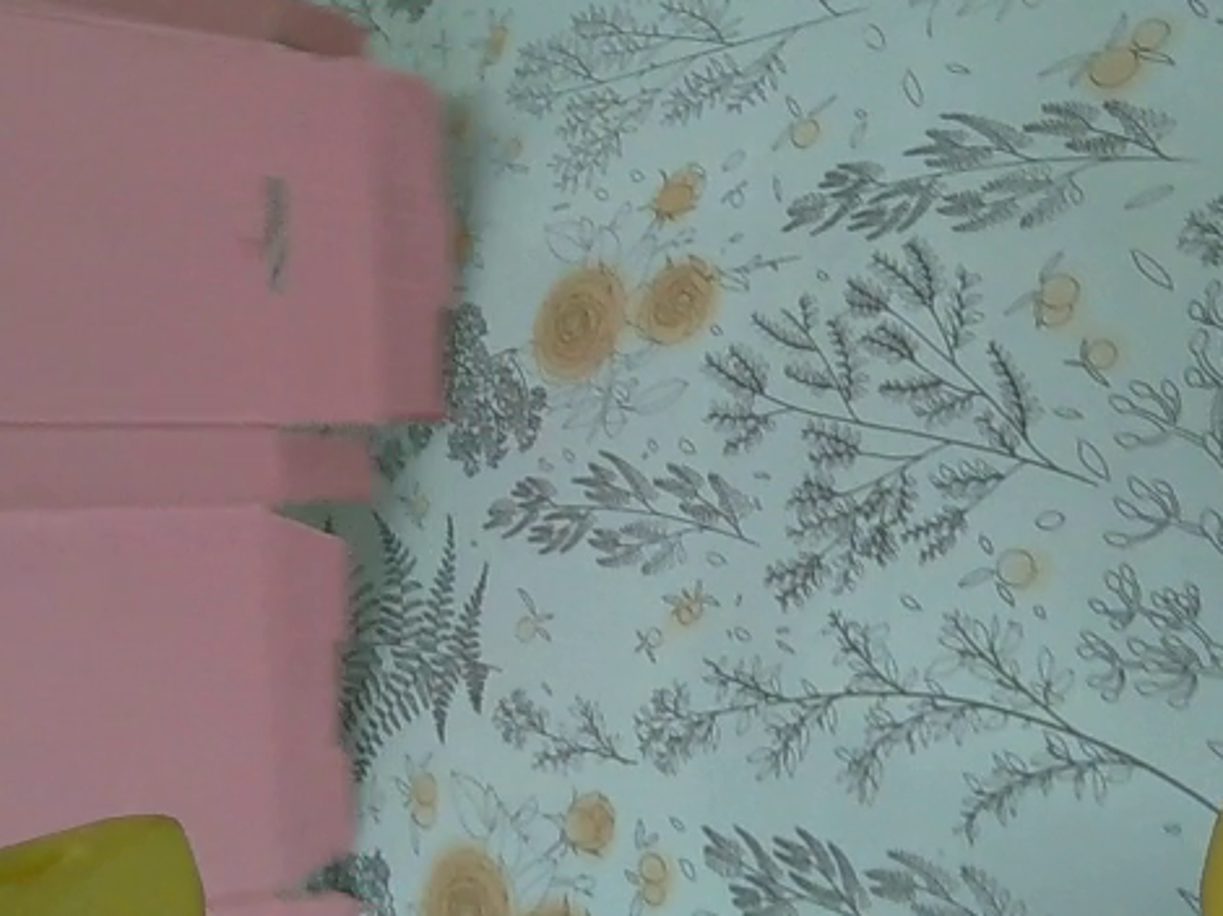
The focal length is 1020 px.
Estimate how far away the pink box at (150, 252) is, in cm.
32.8
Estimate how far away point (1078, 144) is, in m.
0.26
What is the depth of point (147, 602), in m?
0.32
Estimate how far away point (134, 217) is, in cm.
32.1
